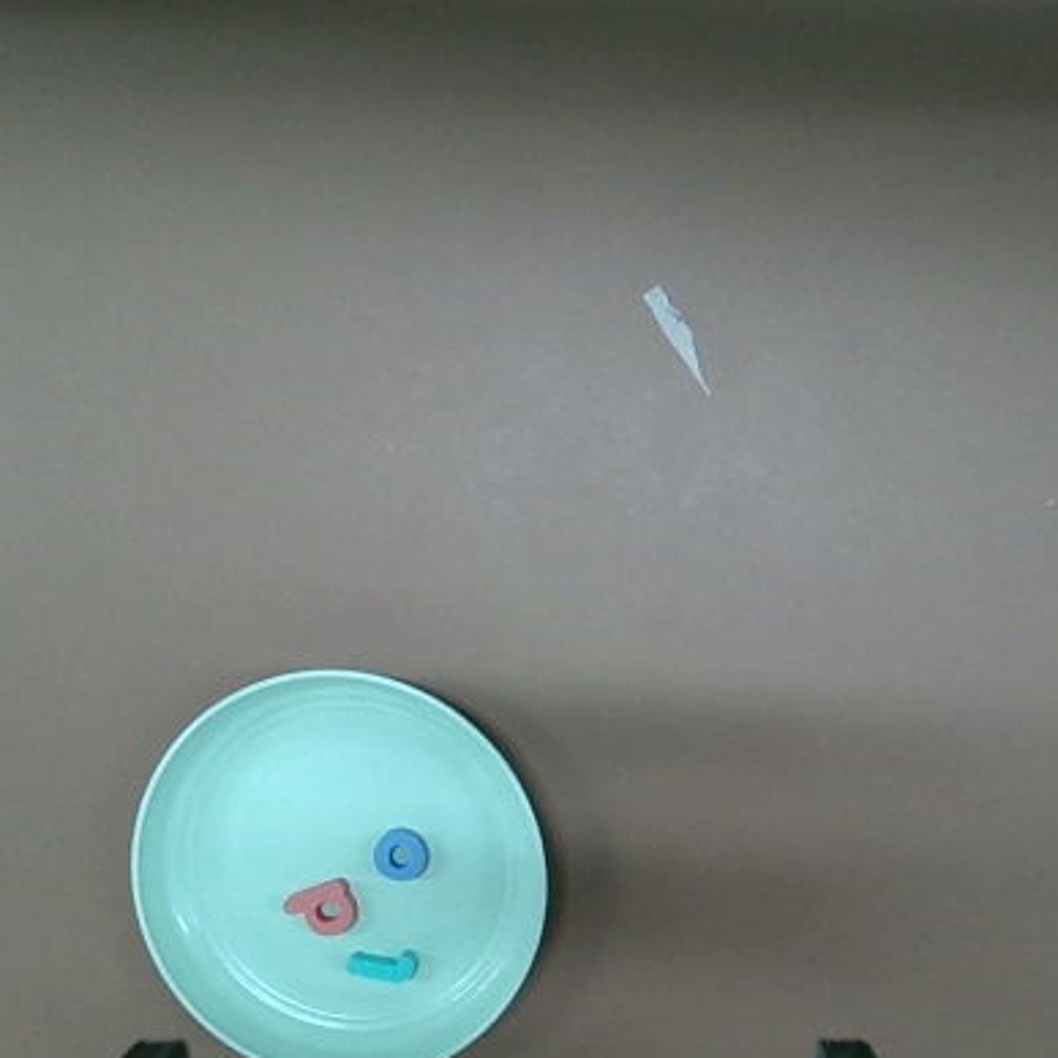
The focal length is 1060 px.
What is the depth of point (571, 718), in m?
0.501
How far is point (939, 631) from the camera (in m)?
0.482
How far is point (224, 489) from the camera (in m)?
0.503
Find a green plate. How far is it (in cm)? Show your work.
Position in the image: (276, 794)
Opposite edges: (134, 876), (543, 876)
Apparent span = 543 − 134 = 409 px
Real span ≈ 19.6 cm
Distance from the camera = focal length × real span ÷ apparent span = 1060 × 19.6 ÷ 409 = 50.8 cm
